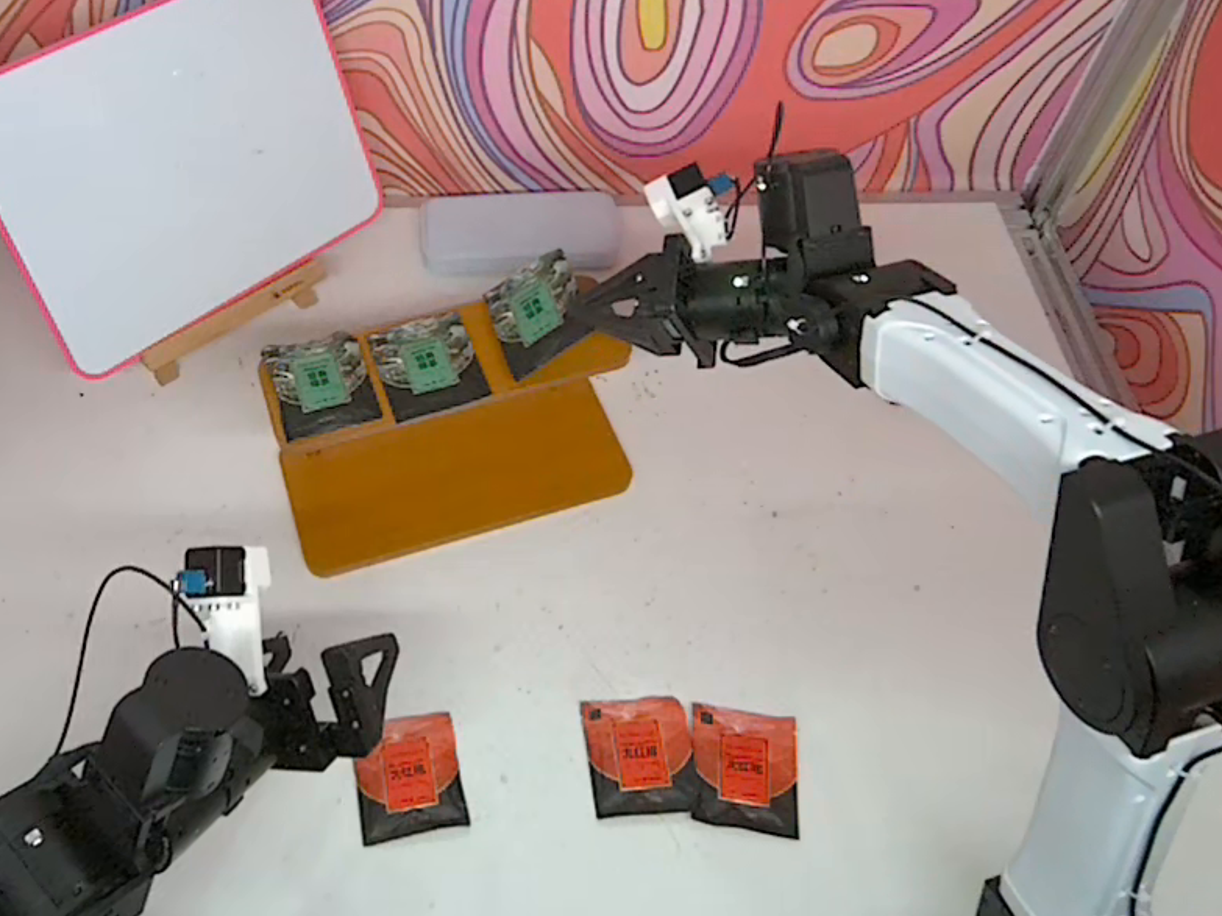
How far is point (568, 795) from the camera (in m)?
0.848
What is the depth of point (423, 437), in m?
0.890
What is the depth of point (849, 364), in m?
0.699
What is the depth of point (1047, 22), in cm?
110.1
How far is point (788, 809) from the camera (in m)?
0.834
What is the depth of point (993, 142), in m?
1.219
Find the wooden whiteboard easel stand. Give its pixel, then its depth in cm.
(298, 287), 110.0 cm
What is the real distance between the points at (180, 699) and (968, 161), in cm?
102.7
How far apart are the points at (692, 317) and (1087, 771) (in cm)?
35.9
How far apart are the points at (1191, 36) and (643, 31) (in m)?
0.487
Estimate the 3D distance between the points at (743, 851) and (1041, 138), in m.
0.805
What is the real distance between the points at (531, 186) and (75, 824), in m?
0.816
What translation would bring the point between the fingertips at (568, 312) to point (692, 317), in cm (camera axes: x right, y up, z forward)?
8.0, -0.3, -7.0
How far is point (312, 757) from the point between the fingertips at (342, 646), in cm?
10.9
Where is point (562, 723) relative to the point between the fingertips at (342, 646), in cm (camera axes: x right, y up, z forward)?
16.1, -8.0, 7.5
